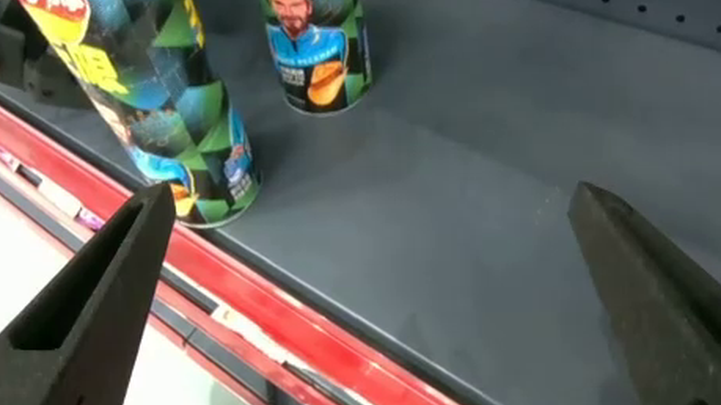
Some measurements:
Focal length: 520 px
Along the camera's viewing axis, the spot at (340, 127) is 14.3 in out.
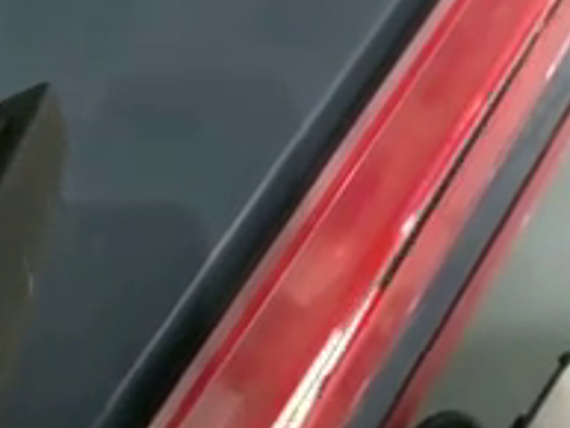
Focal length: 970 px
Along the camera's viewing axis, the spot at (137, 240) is 9.1 in out.
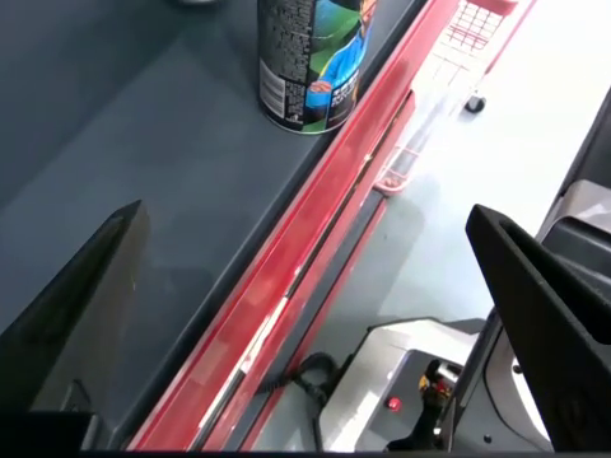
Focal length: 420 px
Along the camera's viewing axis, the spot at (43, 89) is 11.2 in out.
